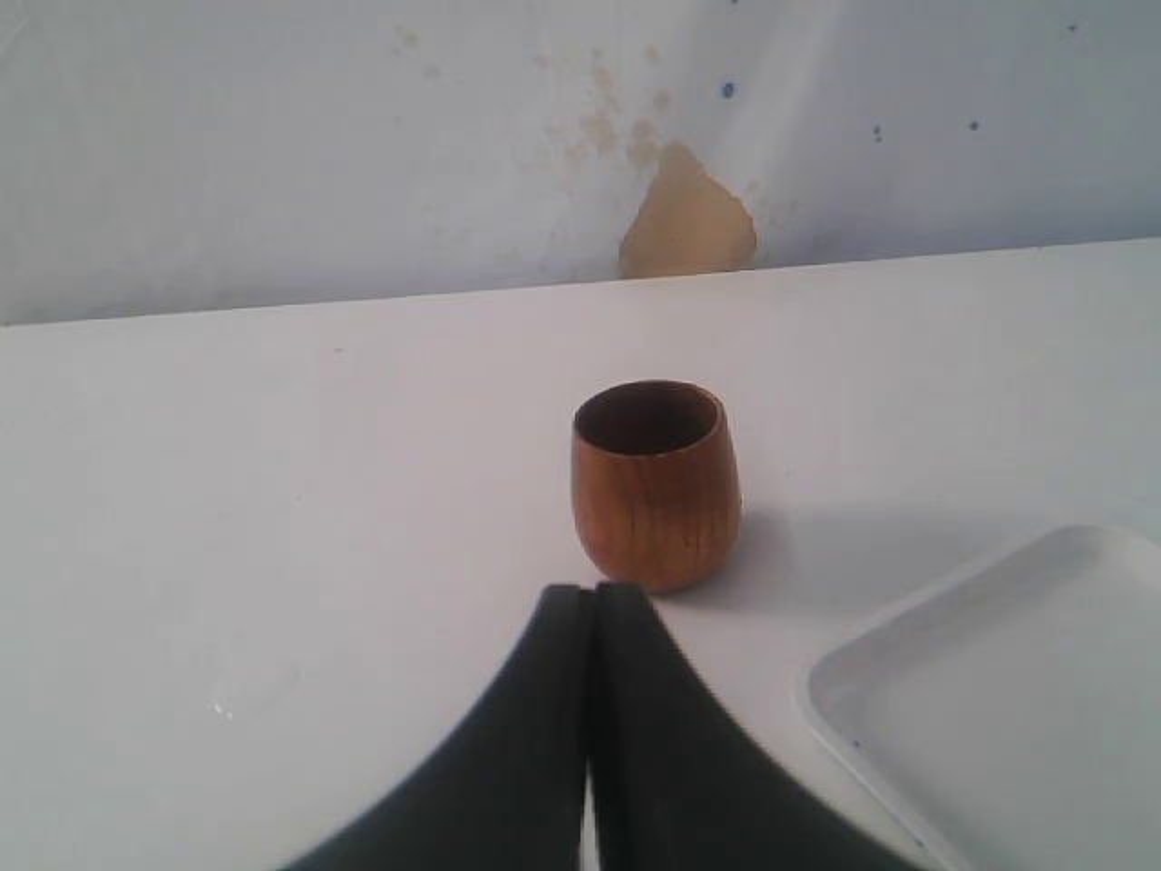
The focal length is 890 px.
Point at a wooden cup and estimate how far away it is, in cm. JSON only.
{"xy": [655, 483], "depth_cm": 35.9}
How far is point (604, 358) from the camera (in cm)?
60.8
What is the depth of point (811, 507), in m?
0.439
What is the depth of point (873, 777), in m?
0.296
